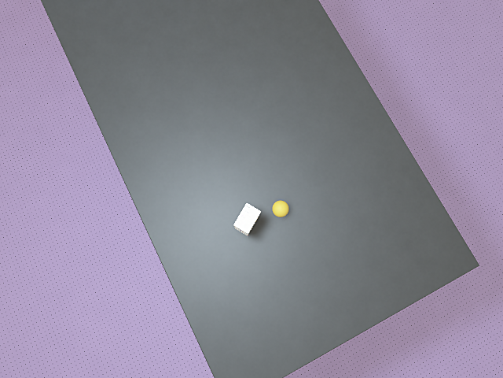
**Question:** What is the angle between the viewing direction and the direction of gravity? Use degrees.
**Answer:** 10

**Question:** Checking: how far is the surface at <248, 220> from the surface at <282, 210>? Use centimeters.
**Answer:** 12.3

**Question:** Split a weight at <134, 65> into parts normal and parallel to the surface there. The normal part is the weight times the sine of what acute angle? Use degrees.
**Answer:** 90

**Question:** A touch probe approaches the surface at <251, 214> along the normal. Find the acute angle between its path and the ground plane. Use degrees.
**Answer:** 90

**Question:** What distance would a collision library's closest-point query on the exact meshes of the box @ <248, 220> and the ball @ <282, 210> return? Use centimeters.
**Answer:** 3.5

